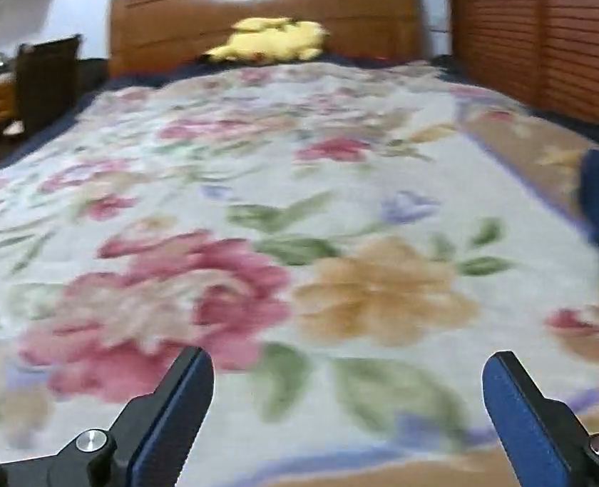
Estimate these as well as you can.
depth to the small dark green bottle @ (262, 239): not found
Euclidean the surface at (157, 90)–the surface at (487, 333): 163.1 cm
